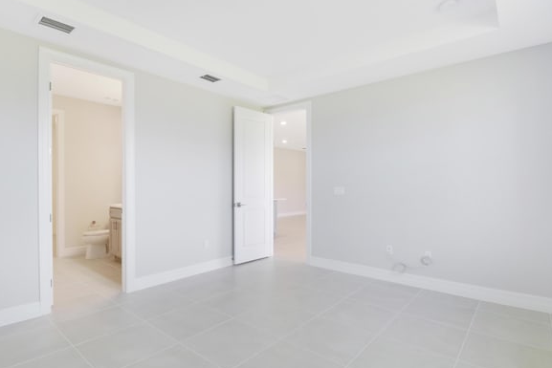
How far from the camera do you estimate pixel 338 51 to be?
3.40 meters

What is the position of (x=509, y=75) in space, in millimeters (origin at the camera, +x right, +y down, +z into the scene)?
(2353, -1092, 3038)

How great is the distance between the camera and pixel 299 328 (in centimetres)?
258

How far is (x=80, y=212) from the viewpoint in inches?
205

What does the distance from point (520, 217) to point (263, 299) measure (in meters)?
2.73

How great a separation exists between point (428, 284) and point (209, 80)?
12.0ft

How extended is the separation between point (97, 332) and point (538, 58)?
4.72 metres

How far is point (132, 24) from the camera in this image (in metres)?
2.78

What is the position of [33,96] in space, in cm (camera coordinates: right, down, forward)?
(-223, -81, 271)

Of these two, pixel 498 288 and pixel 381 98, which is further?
pixel 381 98

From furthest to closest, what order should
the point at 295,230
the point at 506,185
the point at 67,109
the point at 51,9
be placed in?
1. the point at 295,230
2. the point at 67,109
3. the point at 506,185
4. the point at 51,9

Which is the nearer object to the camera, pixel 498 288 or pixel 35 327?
pixel 35 327

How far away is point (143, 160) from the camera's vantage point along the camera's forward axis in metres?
3.54

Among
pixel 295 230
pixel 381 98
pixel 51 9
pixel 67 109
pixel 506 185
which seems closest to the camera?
pixel 51 9

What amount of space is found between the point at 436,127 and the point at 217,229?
3.17 metres

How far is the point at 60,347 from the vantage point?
224 cm

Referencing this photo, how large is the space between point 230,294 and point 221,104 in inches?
105

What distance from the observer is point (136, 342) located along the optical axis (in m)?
2.33

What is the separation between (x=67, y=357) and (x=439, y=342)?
2766 millimetres

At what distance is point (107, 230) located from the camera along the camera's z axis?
500cm

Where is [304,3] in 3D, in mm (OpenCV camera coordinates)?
(238, -1511, 2480)

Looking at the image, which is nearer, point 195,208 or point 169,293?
point 169,293

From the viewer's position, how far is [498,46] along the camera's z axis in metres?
2.91
